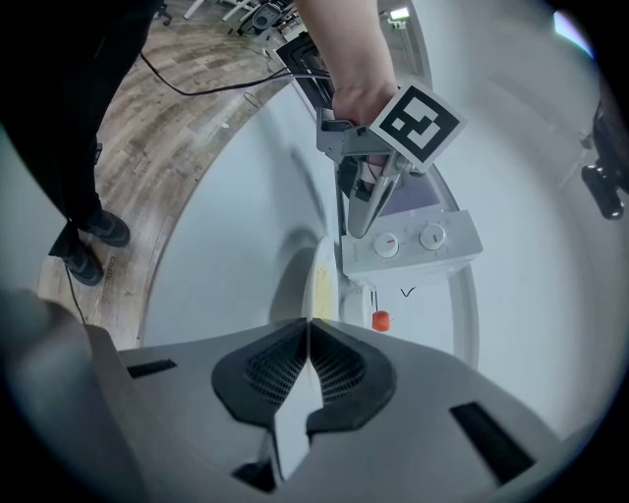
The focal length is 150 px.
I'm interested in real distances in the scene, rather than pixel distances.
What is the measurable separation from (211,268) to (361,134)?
0.177m

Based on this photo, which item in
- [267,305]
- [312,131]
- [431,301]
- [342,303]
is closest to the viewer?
[267,305]

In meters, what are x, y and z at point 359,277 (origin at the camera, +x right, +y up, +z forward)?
(0.091, -0.056, 0.275)

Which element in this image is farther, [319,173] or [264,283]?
[319,173]

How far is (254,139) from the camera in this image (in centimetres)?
14.0

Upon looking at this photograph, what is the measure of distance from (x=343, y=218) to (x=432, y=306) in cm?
121.7

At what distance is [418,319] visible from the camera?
100.3cm

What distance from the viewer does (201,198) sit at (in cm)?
8.8

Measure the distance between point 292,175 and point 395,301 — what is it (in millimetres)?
1333

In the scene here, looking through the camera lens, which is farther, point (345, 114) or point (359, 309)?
point (359, 309)

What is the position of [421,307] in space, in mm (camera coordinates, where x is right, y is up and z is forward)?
(904, -486, 1024)

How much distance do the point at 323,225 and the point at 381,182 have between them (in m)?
0.139

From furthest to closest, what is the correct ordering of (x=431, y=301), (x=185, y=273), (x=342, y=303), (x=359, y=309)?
(x=431, y=301), (x=342, y=303), (x=359, y=309), (x=185, y=273)

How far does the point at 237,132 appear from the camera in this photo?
121 millimetres

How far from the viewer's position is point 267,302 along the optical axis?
127 mm

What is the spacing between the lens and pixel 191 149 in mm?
684

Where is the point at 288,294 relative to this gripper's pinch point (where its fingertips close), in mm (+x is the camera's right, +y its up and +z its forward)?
(-18, 4, 47)

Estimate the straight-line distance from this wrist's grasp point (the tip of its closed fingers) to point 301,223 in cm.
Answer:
12.9

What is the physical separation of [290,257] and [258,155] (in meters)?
0.122

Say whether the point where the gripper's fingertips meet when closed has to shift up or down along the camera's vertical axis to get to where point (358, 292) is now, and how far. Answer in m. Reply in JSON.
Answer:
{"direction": "down", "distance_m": 0.027}

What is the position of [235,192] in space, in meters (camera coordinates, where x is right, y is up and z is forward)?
(-0.065, 0.048, 0.114)

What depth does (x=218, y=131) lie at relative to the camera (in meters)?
0.843

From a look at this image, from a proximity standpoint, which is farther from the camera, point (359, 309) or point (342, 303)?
point (342, 303)

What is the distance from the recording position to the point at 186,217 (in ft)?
0.254

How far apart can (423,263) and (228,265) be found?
10.03 inches

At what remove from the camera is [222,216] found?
0.102m

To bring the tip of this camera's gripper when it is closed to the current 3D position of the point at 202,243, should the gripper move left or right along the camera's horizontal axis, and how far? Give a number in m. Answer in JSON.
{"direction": "left", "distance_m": 0.065}
